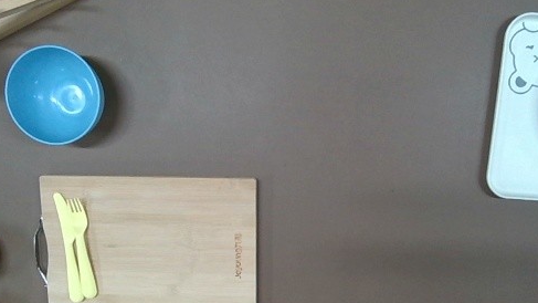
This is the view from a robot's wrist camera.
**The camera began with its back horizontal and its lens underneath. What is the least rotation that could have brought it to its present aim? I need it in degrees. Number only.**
4

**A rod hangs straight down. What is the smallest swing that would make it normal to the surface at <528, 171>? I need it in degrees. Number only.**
1

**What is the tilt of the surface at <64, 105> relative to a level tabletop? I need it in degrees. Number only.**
7

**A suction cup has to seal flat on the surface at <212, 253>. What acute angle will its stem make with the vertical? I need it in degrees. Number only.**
1

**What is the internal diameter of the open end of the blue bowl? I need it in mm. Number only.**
122

